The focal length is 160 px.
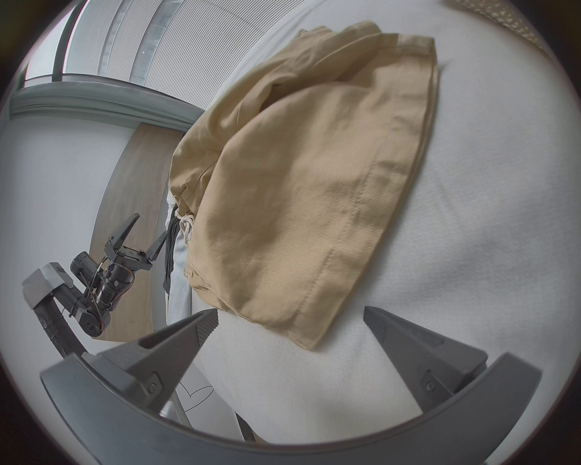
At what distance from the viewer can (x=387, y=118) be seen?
0.07m

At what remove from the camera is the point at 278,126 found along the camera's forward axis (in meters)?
0.09

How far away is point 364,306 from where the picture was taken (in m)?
0.07

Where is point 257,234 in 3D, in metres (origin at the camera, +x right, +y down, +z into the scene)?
(-0.022, 0.001, 0.105)

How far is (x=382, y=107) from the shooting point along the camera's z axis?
0.07m

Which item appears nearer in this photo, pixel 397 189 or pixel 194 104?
pixel 397 189

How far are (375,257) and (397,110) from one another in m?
0.09

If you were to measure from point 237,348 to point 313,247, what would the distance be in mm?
162

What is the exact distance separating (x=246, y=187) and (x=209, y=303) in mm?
214

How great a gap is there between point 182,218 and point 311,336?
13.75 inches

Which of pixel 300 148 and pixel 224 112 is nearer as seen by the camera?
pixel 300 148

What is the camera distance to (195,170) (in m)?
0.21

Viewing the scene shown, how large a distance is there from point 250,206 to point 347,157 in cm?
6.8

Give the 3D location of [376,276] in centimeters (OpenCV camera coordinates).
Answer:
(4.3, 2.2, 7.0)

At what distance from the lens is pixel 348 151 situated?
0.266ft

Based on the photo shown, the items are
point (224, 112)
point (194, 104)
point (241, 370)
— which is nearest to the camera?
point (224, 112)

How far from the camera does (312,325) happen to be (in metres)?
0.09

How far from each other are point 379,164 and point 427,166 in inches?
1.00

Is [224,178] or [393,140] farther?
[224,178]

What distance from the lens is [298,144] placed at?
95 mm

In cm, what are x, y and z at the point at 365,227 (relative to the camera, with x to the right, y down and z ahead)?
(3.8, -0.3, 7.4)

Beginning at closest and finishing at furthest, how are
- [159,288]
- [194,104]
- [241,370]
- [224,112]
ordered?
1. [224,112]
2. [241,370]
3. [159,288]
4. [194,104]

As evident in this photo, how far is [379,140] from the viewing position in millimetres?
74
